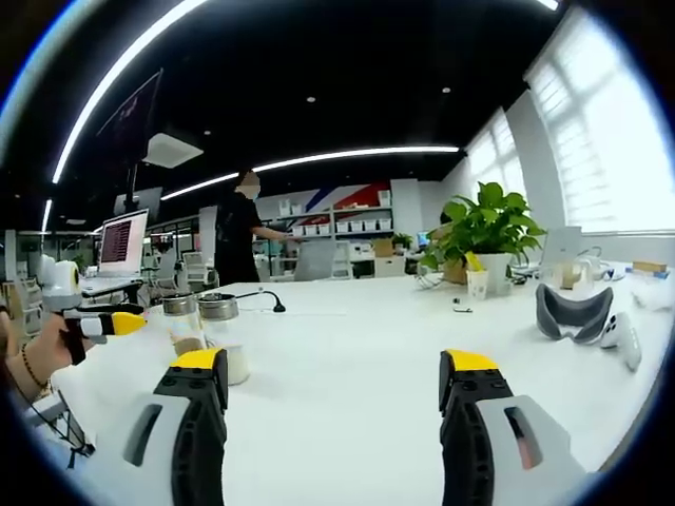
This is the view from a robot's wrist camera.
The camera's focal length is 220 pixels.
nearer the camera? the point at (506, 159) or the bottles at (216, 335)
The bottles at (216, 335)
Along the viewing direction, how far away is the point at (519, 245) (m)?
0.53 m
Where along the depth axis is the point at (517, 162), counting from the camera (m)?
1.95 m
Does the point at (251, 372) lie beyond 0.1 m of the camera? (Y/N)
Y
How far apart, point to point, are the bottles at (216, 335) and the point at (519, 245) (m)?
0.80 m
